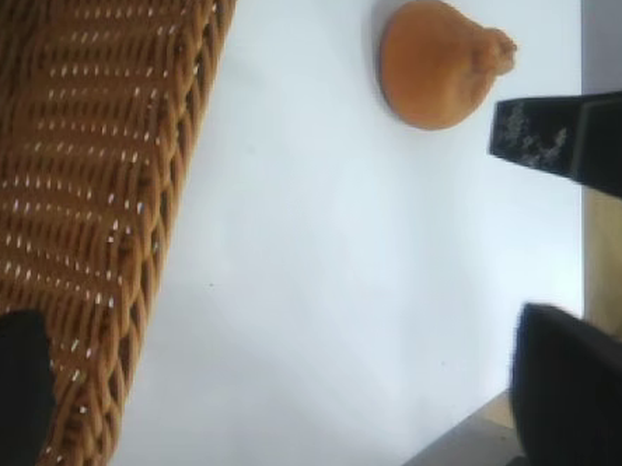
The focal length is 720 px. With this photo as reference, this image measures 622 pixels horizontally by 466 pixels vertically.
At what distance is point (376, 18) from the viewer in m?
0.468

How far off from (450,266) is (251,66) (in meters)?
0.260

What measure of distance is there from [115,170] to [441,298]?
1.232ft

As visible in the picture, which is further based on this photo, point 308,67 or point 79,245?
point 308,67

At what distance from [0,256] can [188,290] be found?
5.00 inches

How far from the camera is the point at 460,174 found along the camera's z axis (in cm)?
57.0

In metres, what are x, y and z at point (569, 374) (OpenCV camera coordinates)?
(0.037, 0.020, 0.105)

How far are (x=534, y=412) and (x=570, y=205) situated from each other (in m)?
0.664

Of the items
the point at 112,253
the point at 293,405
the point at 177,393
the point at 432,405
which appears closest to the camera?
the point at 112,253

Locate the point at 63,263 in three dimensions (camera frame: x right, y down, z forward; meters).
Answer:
(-0.085, 0.011, 0.247)

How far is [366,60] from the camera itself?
0.465m

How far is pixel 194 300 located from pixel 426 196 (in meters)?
0.225

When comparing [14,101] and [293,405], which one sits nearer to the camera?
[14,101]

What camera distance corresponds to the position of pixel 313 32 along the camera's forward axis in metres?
0.425

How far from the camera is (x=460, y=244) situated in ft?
1.912

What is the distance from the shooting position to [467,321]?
607 millimetres

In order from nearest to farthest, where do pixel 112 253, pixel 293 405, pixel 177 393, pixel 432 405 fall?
pixel 112 253, pixel 177 393, pixel 293 405, pixel 432 405

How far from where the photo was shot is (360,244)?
19.07 inches

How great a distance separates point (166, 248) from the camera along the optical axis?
236 mm

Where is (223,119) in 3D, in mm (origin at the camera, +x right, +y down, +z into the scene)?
(-47, -60, 382)

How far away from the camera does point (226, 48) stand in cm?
37.8

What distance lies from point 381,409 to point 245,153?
0.230 meters

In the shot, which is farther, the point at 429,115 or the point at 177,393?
the point at 429,115
